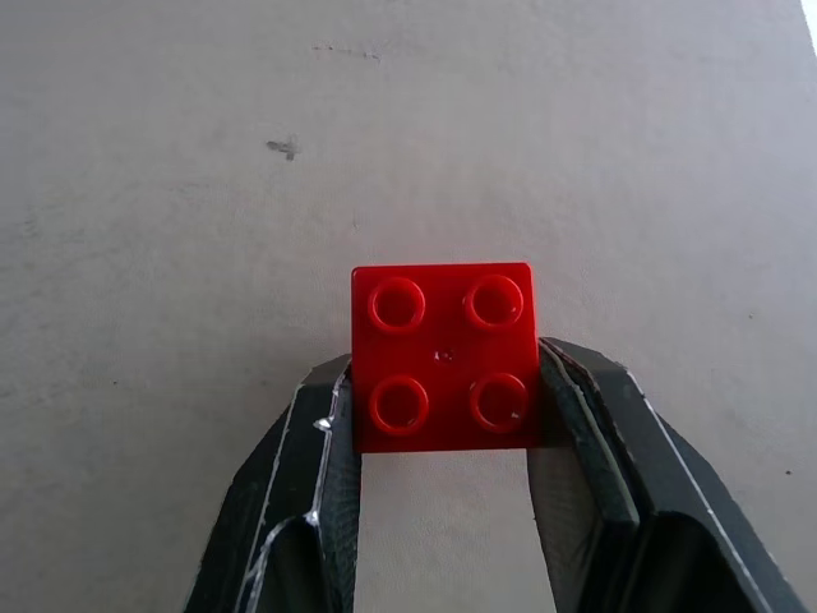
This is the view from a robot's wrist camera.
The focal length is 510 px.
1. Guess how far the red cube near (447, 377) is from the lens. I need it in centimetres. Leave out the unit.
8.3
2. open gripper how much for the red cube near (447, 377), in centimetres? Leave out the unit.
3.1
